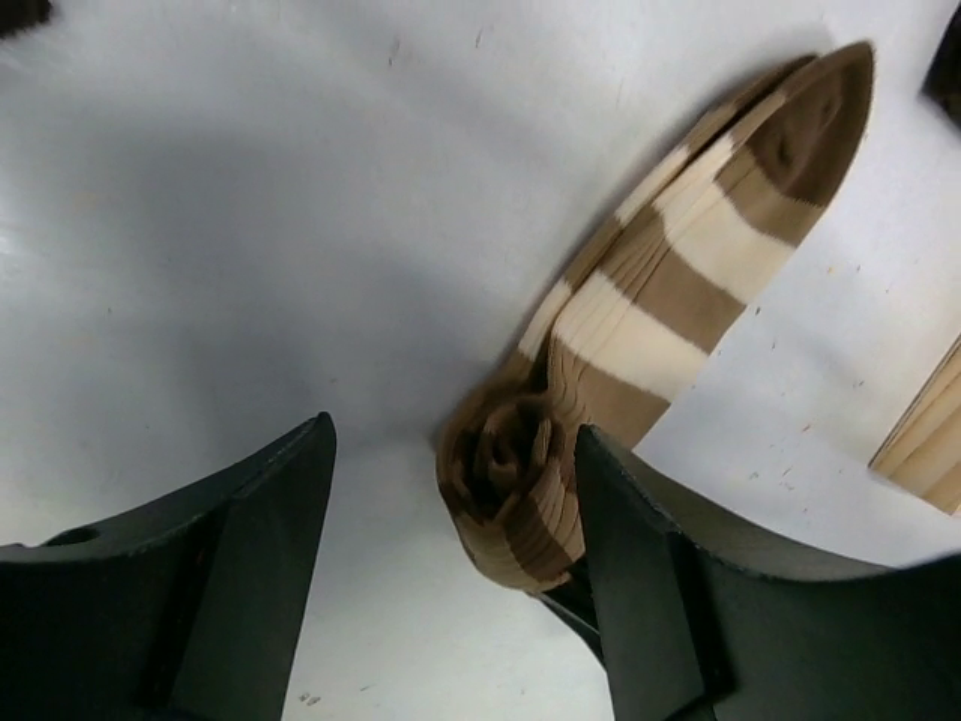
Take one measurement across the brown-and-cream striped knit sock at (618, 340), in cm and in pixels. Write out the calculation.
Actual size ≈ 17.8 cm
Endpoints: (468, 555), (816, 58)
Size in pixels = sqrt((816 - 468)^2 + (555 - 58)^2) = 607 px
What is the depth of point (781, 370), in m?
0.265
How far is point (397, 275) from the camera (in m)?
0.152
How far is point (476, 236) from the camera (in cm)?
15.8
